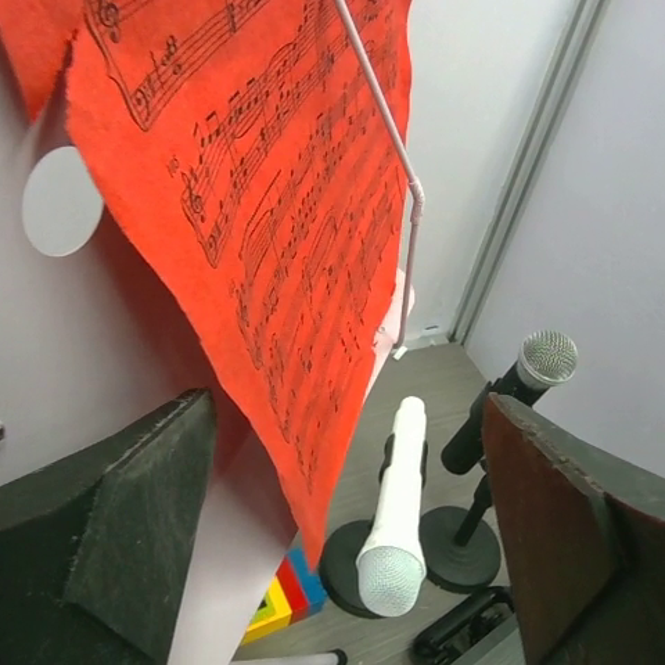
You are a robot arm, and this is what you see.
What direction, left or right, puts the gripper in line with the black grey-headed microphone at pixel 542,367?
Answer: right
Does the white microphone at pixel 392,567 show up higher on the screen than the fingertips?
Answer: no
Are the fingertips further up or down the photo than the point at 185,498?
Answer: up
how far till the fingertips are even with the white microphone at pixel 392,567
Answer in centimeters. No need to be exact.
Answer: around 6 cm
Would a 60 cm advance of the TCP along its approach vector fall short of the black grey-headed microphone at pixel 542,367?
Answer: no
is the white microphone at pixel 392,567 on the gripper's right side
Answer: yes
